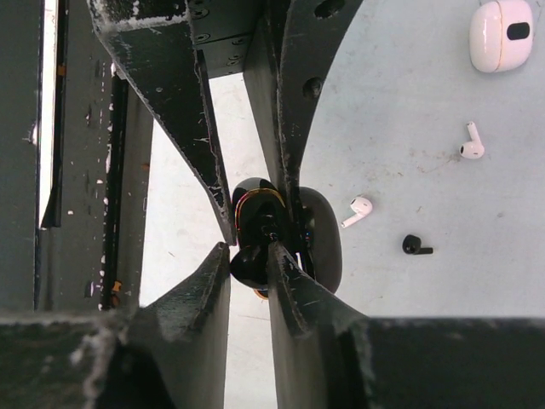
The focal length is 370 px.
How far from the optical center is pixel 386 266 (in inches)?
13.65

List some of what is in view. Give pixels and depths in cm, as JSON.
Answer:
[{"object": "white case", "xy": [501, 34], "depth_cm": 29.4}, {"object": "loose black earbud", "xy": [414, 246], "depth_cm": 33.6}]

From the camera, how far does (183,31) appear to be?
83 mm

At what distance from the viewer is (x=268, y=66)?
0.12 metres

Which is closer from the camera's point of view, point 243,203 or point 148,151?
point 243,203

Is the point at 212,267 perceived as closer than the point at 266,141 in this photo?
Yes

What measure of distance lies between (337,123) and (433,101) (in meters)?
0.08

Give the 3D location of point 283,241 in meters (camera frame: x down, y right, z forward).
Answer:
(0.015, 0.004, 0.154)

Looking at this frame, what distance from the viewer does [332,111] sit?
316 millimetres

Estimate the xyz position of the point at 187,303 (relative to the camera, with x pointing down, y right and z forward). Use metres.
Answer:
(0.023, -0.020, 0.084)

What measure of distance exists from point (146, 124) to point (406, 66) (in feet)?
0.74

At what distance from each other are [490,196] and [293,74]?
30.0 cm

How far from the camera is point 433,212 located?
34.1 cm

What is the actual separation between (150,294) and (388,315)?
0.757 feet

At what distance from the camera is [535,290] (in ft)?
1.20

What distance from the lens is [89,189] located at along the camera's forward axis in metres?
0.31

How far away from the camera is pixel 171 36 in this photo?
84 millimetres
